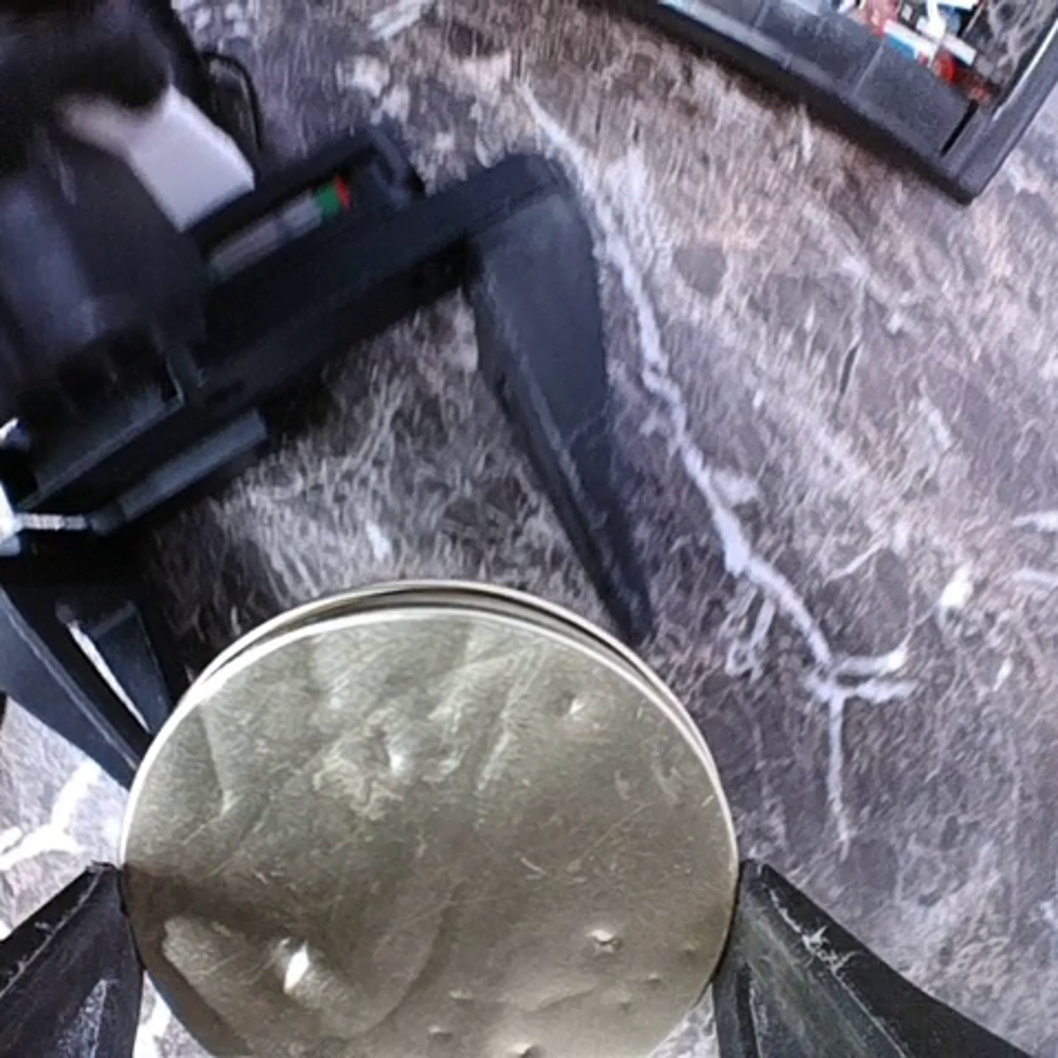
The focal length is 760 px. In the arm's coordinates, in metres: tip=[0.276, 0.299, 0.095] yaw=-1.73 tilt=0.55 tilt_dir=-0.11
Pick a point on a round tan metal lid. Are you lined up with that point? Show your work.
Round tan metal lid: at (430, 825)
Where the gripper would land: (424, 913)
Offset right in the picture ≈ 0.001 m
Offset up in the picture ≈ 0.016 m
Picture right, in the arm's axes = (cos(yaw), sin(yaw)) = (cos(-1.73), sin(-1.73)) = (-0.159, -0.987)
Picture up, in the arm's axes = (-sin(yaw), cos(yaw)) = (0.987, -0.159)
Move = offset right × picture right + offset up × picture up = 0.001 × (-0.159, -0.987) + 0.016 × (0.987, -0.159) = (0.016, -0.004) m
Goal = tip + move = (0.276, 0.299) + (0.016, -0.004) = (0.292, 0.295) m
Distance to move = √(0.016² + (-0.004)²) = 0.016 m
Lined up (within 0.02 m)? 0.016 < 0.02, so yes
